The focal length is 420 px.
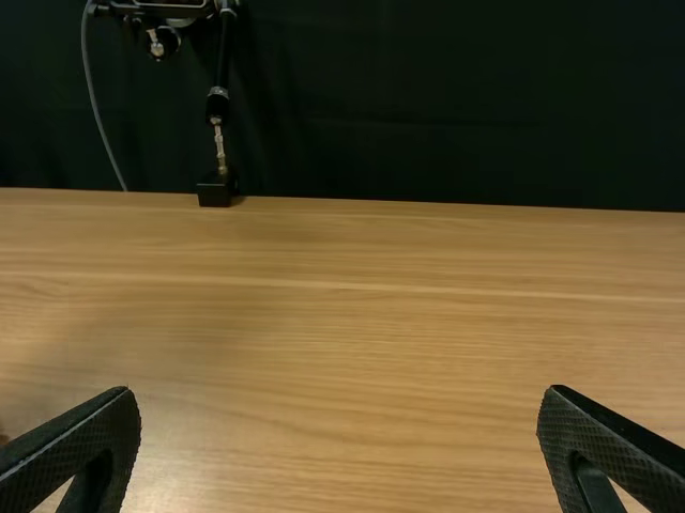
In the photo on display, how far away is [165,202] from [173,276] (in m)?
0.218

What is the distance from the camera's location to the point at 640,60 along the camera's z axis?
0.569 m

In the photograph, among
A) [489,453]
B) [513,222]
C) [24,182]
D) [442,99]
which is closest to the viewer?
[489,453]

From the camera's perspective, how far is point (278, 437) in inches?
10.55

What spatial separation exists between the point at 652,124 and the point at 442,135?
0.302 m

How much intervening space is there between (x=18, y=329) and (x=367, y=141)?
0.515m

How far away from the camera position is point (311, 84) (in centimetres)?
63.7

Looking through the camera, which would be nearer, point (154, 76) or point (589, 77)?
point (589, 77)

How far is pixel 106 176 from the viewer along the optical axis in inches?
29.06

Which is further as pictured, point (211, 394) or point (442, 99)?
point (442, 99)

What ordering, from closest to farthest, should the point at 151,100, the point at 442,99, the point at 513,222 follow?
the point at 513,222, the point at 442,99, the point at 151,100

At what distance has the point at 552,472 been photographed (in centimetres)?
8.8

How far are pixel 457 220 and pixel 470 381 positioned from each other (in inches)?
11.70

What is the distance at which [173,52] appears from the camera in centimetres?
50.9

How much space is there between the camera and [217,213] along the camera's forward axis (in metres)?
0.580

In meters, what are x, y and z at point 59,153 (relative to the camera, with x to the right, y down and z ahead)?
(-0.487, -0.186, 0.725)

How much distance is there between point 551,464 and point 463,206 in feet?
1.801

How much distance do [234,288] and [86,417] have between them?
346 millimetres

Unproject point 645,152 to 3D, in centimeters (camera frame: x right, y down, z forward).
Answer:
(47.0, -16.2, 62.3)

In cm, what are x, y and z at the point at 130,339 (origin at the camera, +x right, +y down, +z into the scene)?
(-17.5, 6.9, 35.1)

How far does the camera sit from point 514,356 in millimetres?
334

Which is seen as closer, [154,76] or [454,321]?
[454,321]

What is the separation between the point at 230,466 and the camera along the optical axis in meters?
0.251
